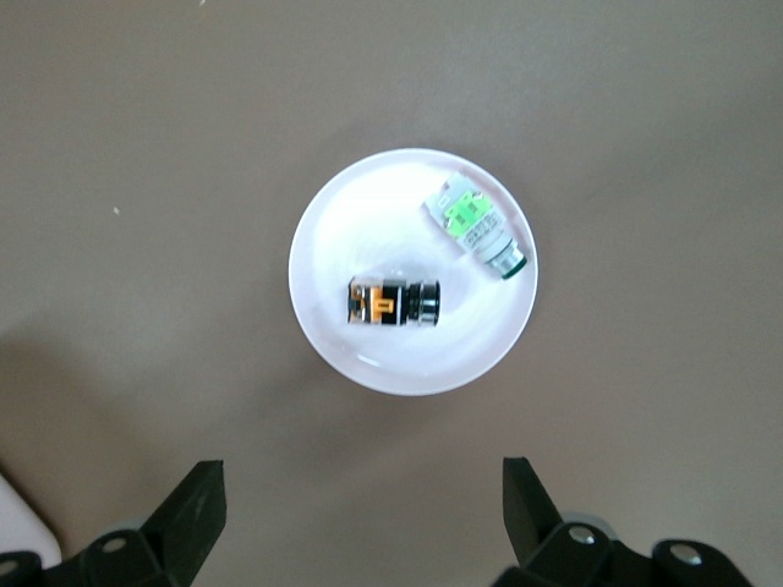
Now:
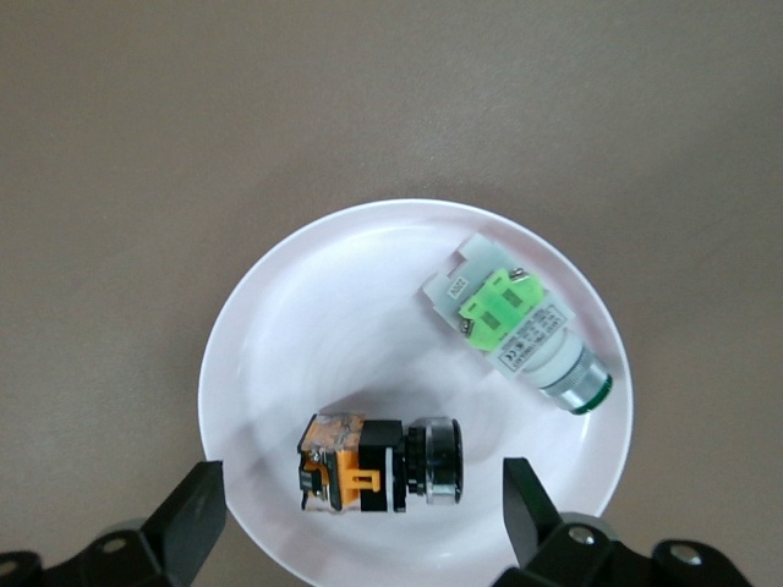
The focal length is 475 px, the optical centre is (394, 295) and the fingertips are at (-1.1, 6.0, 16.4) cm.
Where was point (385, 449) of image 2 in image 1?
[398, 288]
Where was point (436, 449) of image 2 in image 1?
[425, 294]
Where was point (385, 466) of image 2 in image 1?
[397, 297]
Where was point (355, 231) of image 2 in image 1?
[385, 168]
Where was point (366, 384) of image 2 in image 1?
[386, 260]
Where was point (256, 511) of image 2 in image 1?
[315, 331]
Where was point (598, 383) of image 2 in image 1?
[517, 260]
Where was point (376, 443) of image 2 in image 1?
[392, 285]
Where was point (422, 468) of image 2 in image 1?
[417, 303]
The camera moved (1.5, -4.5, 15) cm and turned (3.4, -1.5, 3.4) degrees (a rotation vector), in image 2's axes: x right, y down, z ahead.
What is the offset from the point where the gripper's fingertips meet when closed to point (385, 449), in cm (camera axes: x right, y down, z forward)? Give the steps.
Match in image 1: (398, 288)
Lens distortion: small
With the camera's turn undone = (398, 288) rotated by (-3.4, 1.5, -3.4) degrees = (411, 316)
Disparity in y = 316 - 449 = -133 px
Pixels from centre = 316 - 295 = 21 px
Depth = (focal length × move down - pixels from centre × move ahead) / disparity = (475 × (-4.5) - 21 × 15) / (-133) = (-2137.5 - 315) / (-133) = -2452.5 / (-133) = 18.4 cm
Right of the camera = (x - centre x) × depth / focal length = (385 - 394) × 18.4 / 475 = -0.3 cm
Down from the camera = (y - centre y) × depth / focal length = (449 - 295) × 18.4 / 475 = 6.0 cm
From the fingertips = (right, down, depth) - fingertips = (-0.3, 6.0, 18.4) - (-1.1, 6.0, 16.4) = (0.8, 0.0, 2.0) cm
Between the fingers? no
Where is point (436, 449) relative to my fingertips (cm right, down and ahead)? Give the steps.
Match in image 1: (425, 294)
Lens distortion: small
With the camera's turn undone = (425, 294) rotated by (-3.4, 1.5, -3.4) degrees = (438, 320)
Disparity in y = 320 - 449 = -129 px
Pixels from centre = 320 - 295 = 25 px
Depth = (focal length × move down - pixels from centre × move ahead) / disparity = (475 × (-4.5) - 25 × 15) / (-129) = (-2137.5 - 375) / (-129) = -2512.5 / (-129) = 19.5 cm
Right of the camera = (x - centre x) × depth / focal length = (436 - 394) × 19.5 / 475 = 1.7 cm
Down from the camera = (y - centre y) × depth / focal length = (449 - 295) × 19.5 / 475 = 6.3 cm
From the fingertips = (right, down, depth) - fingertips = (1.7, 6.3, 19.5) - (-1.1, 6.0, 16.4) = (2.8, 0.3, 3.1) cm
Between the fingers? no
